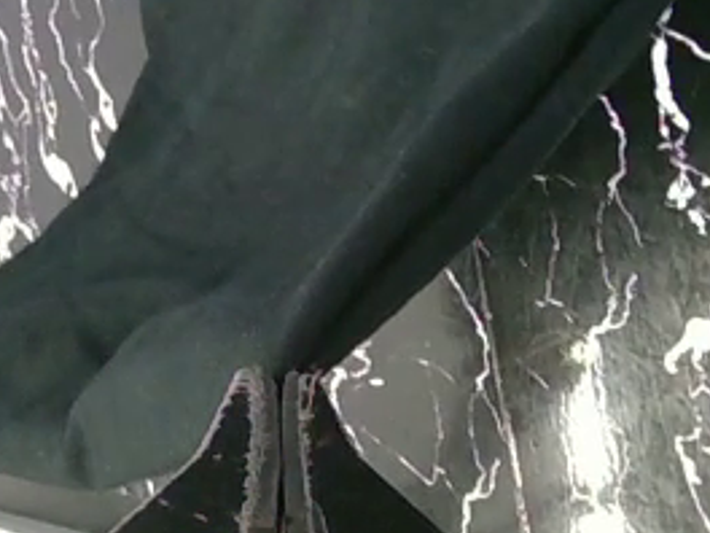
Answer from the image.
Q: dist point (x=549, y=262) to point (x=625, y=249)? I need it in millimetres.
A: about 28 mm
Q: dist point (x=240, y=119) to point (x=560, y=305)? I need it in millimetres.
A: about 133 mm
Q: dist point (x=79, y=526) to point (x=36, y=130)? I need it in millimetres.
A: about 233 mm
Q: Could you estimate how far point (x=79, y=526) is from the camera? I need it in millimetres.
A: about 612 mm
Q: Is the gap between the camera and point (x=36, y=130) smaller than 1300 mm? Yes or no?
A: yes
